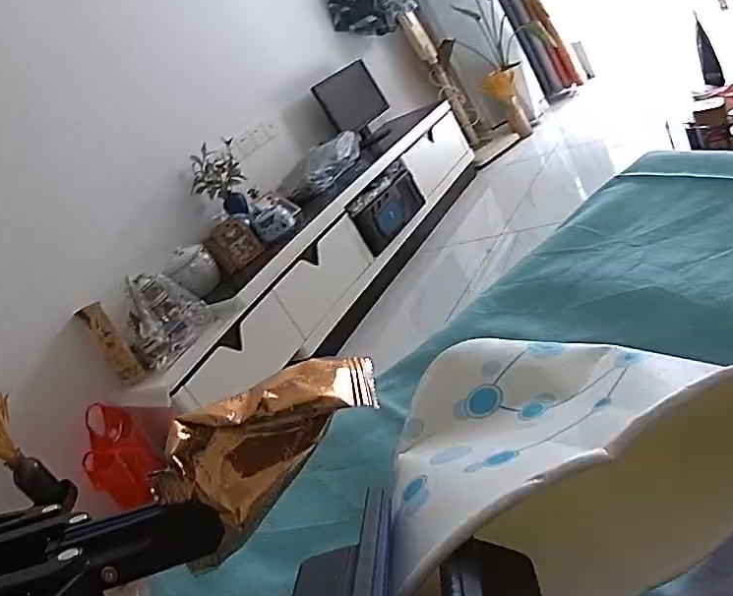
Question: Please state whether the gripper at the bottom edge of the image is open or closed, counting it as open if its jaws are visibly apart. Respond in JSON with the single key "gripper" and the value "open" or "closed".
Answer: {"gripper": "open"}

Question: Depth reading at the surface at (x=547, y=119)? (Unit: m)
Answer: about 3.02 metres

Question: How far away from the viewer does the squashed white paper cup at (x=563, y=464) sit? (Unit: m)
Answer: about 0.09 metres

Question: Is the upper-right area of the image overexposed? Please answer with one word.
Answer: Yes

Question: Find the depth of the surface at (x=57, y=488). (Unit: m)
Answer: about 1.34 metres

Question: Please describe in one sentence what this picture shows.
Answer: The picture shows a tilted view of a bright room in which a patterned white paper cup and a shiny gold foil packet appear near black gripper parts in front of a teal-covered surface, with a long white cabinet holding a monitor and various items against the wall behind.

